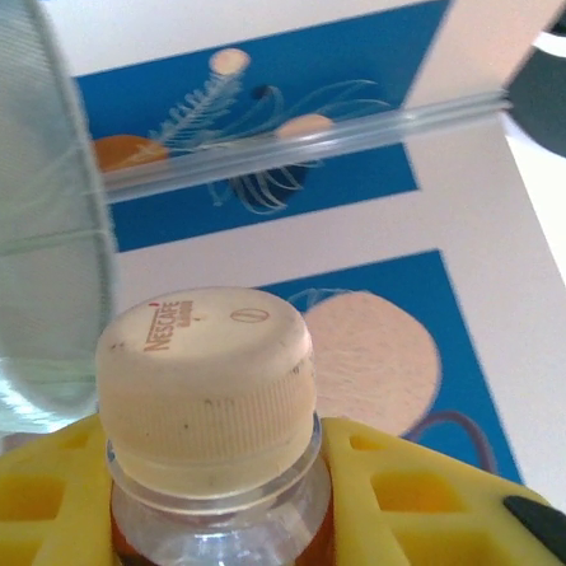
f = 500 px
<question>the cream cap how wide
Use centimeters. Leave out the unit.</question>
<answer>2.9</answer>
